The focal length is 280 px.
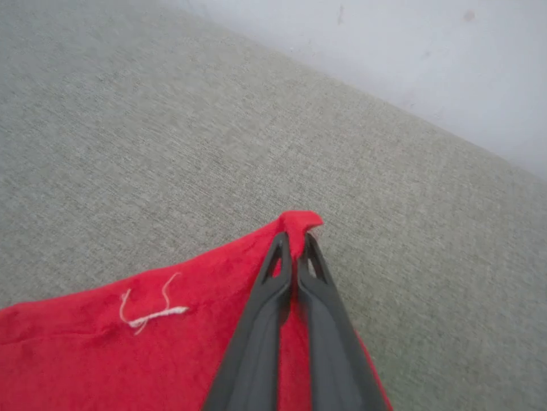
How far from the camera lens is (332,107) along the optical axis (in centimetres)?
22.9

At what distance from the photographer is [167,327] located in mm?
126

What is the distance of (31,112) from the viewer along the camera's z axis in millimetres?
189

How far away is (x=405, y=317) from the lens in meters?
0.144

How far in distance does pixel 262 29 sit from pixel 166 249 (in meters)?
0.354

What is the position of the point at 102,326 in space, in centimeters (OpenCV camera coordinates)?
(-7.3, 5.2, 12.4)

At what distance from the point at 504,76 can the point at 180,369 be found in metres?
0.369

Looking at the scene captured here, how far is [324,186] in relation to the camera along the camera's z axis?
0.597 ft

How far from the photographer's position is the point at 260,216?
0.541 feet

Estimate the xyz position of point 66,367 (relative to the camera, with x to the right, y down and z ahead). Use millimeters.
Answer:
(-83, 65, 116)

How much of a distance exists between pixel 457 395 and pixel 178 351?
0.433ft

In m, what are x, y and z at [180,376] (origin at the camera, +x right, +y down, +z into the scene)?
(-0.038, 0.069, 0.117)

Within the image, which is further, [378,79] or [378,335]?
[378,79]

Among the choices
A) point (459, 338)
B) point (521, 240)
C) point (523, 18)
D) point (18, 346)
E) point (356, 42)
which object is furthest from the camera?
point (356, 42)

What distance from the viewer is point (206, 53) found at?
0.814 feet

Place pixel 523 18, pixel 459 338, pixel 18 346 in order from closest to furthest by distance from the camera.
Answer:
1. pixel 18 346
2. pixel 459 338
3. pixel 523 18

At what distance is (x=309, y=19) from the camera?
33.5 centimetres

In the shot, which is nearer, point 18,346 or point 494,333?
point 18,346

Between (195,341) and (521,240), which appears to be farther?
(521,240)

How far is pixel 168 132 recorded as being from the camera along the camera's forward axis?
0.625 ft

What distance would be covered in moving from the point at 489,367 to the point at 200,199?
0.586ft

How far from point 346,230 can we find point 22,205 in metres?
0.178
